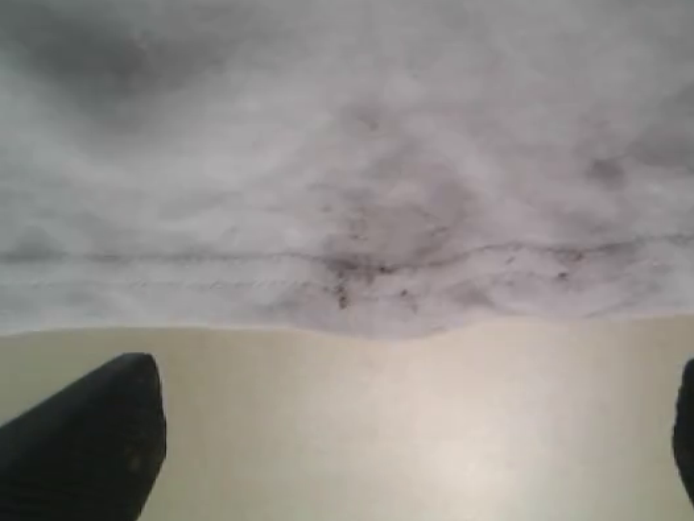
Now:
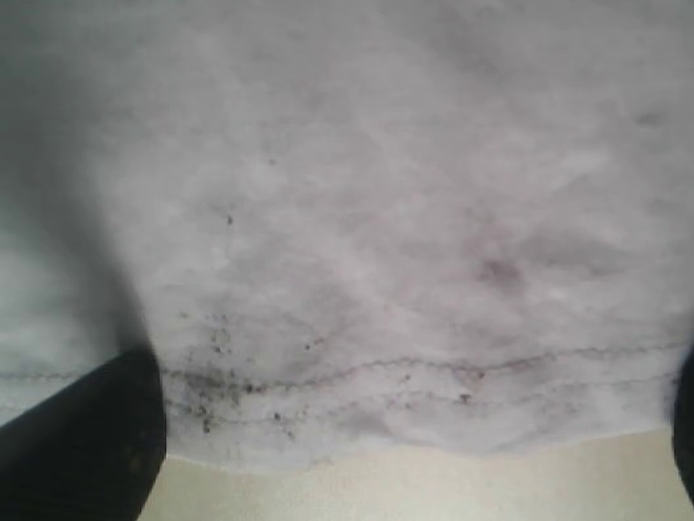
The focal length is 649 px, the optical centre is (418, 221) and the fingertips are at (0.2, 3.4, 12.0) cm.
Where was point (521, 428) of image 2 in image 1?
[609, 300]
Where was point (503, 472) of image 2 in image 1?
[587, 336]
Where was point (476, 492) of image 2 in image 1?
[562, 352]
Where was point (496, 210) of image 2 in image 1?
[609, 117]
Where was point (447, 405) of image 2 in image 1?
[545, 282]
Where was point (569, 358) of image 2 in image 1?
[657, 243]
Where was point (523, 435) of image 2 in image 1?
[609, 307]
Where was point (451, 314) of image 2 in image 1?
[558, 206]
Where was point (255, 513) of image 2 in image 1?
[377, 370]
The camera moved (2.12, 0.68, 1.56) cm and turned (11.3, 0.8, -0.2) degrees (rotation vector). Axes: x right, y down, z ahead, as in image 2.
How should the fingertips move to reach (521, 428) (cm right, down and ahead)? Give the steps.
Match in image 1: (609, 300)
Lens distortion: small
Corrected for the turn = (609, 300) rotated by (-11.3, -0.8, 0.2) degrees = (607, 435)
Disparity in x = 607 - 521 = 86 px
Pixels from centre = 607 - 418 = 189 px
Depth = (focal length · move right - pixels from centre · move ahead) / disparity = (649 · 2.12 - 189 · 1.56) / 86 = (1375.88 - 294.84) / 86 = 1081.04 / 86 = 12.6 cm
Right of the camera = (x - centre x) · depth / focal length = (521 - 418) · 12.6 / 649 = 2.0 cm
Down from the camera = (y - centre y) · depth / focal length = (428 - 221) · 12.6 / 649 = 4.0 cm
Offset = (right, down, depth) - fingertips = (2.0, 4.0, 12.6) - (0.2, 3.4, 12.0) = (1.8, 0.6, 0.6) cm
Is that point where the fingertips would close? yes
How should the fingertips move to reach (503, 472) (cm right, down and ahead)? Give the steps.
Match in image 1: (587, 336)
Lens distortion: small
Corrected for the turn = (587, 336) rotated by (-11.3, -0.8, 0.2) degrees = (586, 475)
Disparity in x = 586 - 503 = 83 px
Pixels from centre = 586 - 418 = 168 px
Depth = (focal length · move right - pixels from centre · move ahead) / disparity = (649 · 2.12 - 168 · 1.56) / 83 = (1375.88 - 262.08) / 83 = 1113.8 / 83 = 13.4 cm
Right of the camera = (x - centre x) · depth / focal length = (503 - 418) · 13.4 / 649 = 1.8 cm
Down from the camera = (y - centre y) · depth / focal length = (472 - 221) · 13.4 / 649 = 5.2 cm
Offset = (right, down, depth) - fingertips = (1.8, 5.2, 13.4) - (0.2, 3.4, 12.0) = (1.6, 1.8, 1.4) cm
Is that point where the fingertips would close? no
